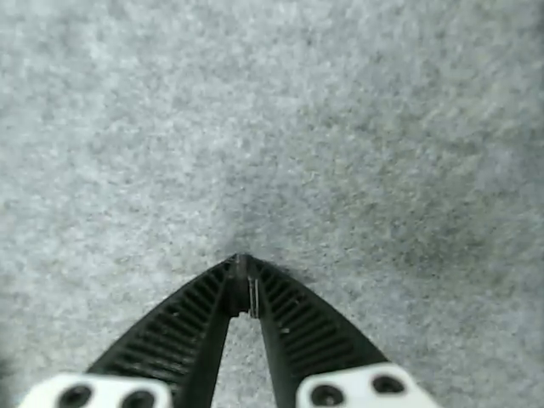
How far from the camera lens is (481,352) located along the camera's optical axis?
0.129m

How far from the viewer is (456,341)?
127 millimetres

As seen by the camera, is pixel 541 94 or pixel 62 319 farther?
pixel 62 319

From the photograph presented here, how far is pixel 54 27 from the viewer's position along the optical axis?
0.096 meters

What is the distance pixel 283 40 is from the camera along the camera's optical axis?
0.097 m

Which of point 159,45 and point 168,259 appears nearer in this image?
point 159,45

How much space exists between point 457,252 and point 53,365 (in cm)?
13.6

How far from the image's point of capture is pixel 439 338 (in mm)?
127

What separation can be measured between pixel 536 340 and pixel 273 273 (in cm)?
9.2

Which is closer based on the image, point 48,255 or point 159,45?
point 159,45

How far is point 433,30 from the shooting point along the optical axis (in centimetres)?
9.6

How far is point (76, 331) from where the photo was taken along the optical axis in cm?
12.8

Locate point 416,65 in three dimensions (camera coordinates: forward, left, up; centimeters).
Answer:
(9.8, -3.9, 3.4)

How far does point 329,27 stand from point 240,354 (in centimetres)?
10.3

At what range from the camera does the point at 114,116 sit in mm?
103

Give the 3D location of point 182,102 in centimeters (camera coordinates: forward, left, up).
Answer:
(10.2, 2.1, 2.6)

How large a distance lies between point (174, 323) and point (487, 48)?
0.338ft

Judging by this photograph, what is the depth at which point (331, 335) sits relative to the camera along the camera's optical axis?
9.0 cm

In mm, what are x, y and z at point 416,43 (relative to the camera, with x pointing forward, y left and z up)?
(97, -38, 39)

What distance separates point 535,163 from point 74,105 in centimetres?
12.6
